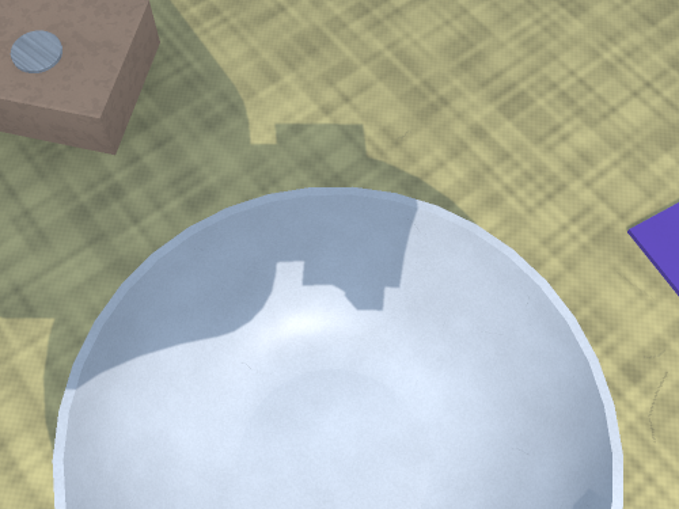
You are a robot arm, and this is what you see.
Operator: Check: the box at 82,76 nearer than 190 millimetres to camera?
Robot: No.
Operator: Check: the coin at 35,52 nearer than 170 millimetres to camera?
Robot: No.
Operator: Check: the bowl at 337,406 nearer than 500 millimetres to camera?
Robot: Yes.
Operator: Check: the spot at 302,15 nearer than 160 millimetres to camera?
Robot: No.
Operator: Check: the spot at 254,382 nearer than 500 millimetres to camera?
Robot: Yes.
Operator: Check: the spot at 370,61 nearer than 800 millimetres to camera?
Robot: Yes.
